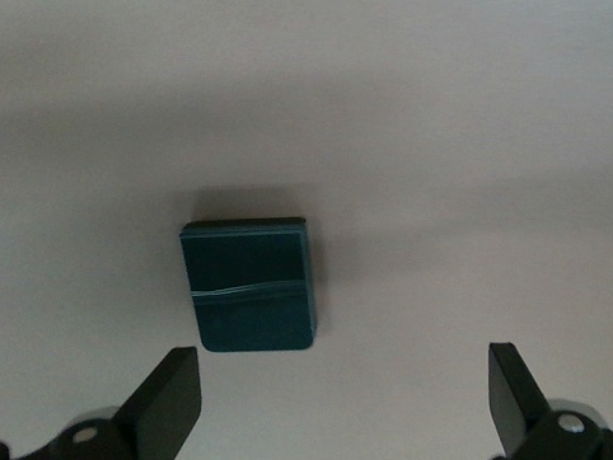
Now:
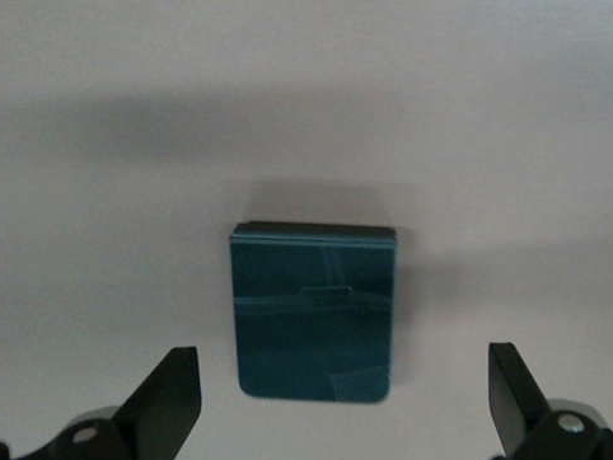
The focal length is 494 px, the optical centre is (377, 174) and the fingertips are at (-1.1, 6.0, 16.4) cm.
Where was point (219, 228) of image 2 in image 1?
[169, 226]
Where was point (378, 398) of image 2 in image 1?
[305, 346]
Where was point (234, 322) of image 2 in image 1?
[192, 302]
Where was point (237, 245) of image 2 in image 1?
[188, 240]
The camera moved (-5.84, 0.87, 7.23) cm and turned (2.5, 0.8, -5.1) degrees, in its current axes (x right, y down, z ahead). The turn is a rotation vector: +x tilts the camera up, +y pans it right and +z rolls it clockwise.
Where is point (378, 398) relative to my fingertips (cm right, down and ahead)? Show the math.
In image 1: (305, 346)
Lens distortion: small
Without the rotation = (305, 346) rotated by (-2.5, -0.8, 5.1) degrees = (280, 363)
Disparity in x = 280 - 378 = -98 px
Pixels from centre = 280 - 377 = -97 px
Depth = (focal length * move right - pixels from centre * move ahead) / disparity = (494 * (-5.84) - (-97) * 7.23) / (-98) = (-2884.96 - (-701.31)) / (-98) = -2183.65 / (-98) = 22.3 cm
Right of the camera = (x - centre x) * depth / focal length = (378 - 377) * 22.3 / 494 = 0.0 cm
Down from the camera = (y - centre y) * depth / focal length = (398 - 174) * 22.3 / 494 = 10.1 cm
From the fingertips = (right, down, depth) - fingertips = (0.0, 10.1, 22.3) - (-1.1, 6.0, 16.4) = (1.1, 4.1, 5.9) cm
Would the fingertips close on that exact spot? no
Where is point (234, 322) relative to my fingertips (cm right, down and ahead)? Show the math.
In image 1: (192, 302)
Lens distortion: small
Without the rotation = (192, 302) rotated by (-2.5, -0.8, 5.1) degrees = (170, 308)
Disparity in x = 170 - 234 = -64 px
Pixels from centre = 170 - 377 = -207 px
Depth = (focal length * move right - pixels from centre * move ahead) / disparity = (494 * (-5.84) - (-207) * 7.23) / (-64) = (-2884.96 - (-1496.61)) / (-64) = -1388.35 / (-64) = 21.7 cm
Right of the camera = (x - centre x) * depth / focal length = (234 - 377) * 21.7 / 494 = -6.3 cm
Down from the camera = (y - centre y) * depth / focal length = (322 - 174) * 21.7 / 494 = 6.5 cm
From the fingertips = (right, down, depth) - fingertips = (-6.3, 6.5, 21.7) - (-1.1, 6.0, 16.4) = (-5.2, 0.5, 5.3) cm
Would the fingertips close on that exact spot? no
